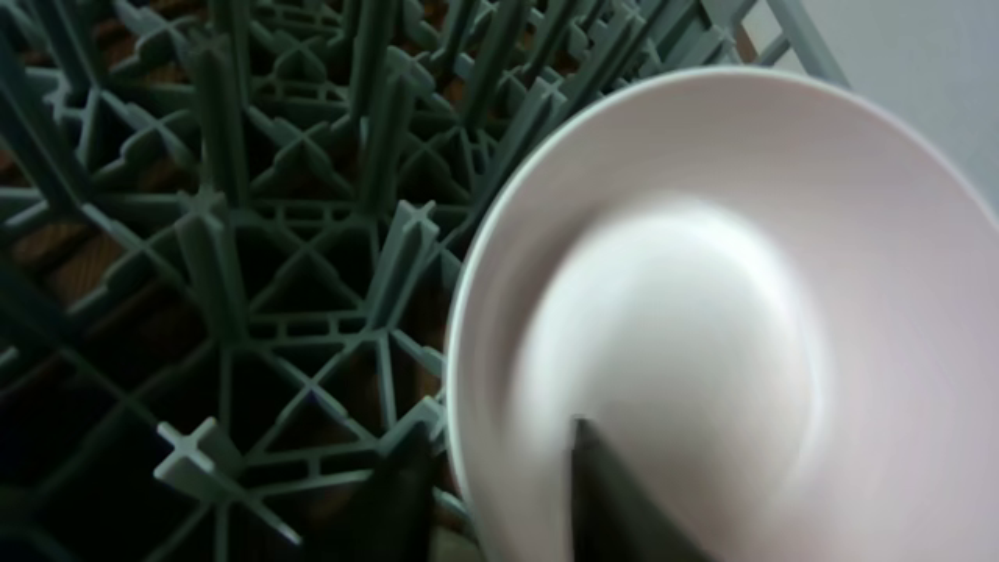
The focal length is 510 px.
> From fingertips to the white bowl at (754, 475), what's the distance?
2.6 in
